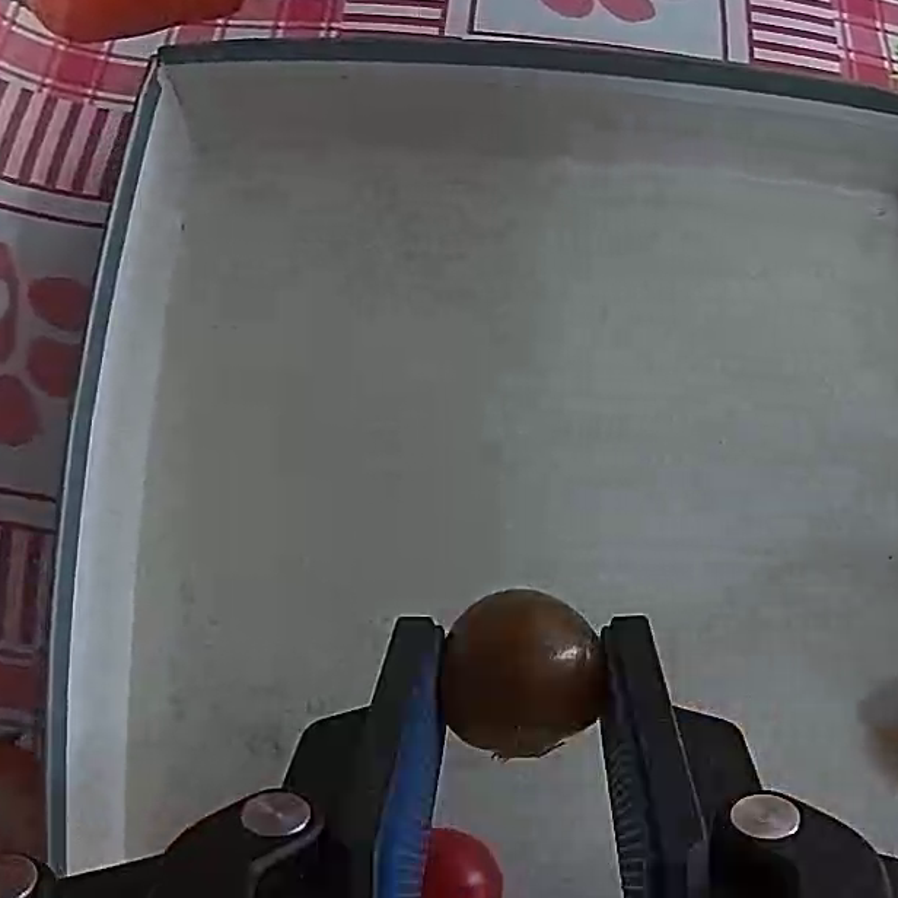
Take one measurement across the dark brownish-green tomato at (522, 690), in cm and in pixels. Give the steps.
Physical size ≈ 2.3 cm
Edge pixels: (522, 589), (522, 757)
Size in the image = 757 - 589 = 168 px
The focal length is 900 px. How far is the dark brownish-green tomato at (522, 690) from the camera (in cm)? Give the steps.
Distance = focal length · physical size / size in the image = 900 · 2.3 / 168 = 12.3 cm
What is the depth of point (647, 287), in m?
0.189
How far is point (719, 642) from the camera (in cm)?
17.0
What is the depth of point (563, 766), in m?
0.161
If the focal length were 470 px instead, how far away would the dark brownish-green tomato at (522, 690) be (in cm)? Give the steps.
Distance = focal length · physical size / size in the image = 470 · 2.3 / 168 = 6.4 cm
